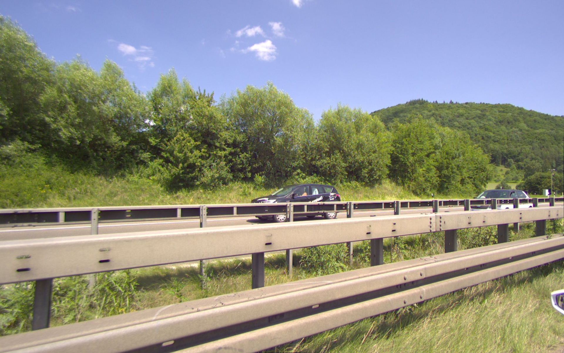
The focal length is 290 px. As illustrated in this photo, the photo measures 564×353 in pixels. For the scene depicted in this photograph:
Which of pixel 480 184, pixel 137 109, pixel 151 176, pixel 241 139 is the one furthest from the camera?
pixel 480 184

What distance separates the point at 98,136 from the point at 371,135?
1155 inches

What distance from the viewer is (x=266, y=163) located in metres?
29.8

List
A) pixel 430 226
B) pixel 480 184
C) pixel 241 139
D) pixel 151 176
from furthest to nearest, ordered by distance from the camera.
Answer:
pixel 480 184
pixel 241 139
pixel 151 176
pixel 430 226

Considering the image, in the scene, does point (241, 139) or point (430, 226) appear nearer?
point (430, 226)

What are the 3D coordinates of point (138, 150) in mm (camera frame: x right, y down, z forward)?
(-12108, -2248, 24038)

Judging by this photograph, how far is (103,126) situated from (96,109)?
1.85 m

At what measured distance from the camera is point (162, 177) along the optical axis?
23.2 meters

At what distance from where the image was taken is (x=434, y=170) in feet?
132

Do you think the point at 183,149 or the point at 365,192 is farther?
the point at 365,192

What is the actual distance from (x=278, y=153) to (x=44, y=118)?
18956mm

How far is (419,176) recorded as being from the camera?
122 feet

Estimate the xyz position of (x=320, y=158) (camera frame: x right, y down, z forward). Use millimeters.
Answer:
(3952, -2107, 31523)

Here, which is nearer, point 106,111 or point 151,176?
point 106,111

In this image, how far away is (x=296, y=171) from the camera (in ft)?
103

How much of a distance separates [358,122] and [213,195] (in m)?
21.8

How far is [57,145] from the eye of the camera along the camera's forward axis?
21.4 m

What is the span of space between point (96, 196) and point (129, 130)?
5507 millimetres

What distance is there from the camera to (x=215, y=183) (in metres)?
24.8

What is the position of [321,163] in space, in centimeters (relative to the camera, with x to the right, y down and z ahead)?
(416, -164, 3194)

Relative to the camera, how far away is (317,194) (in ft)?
43.4

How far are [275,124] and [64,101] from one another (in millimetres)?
16025

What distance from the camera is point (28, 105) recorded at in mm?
21380
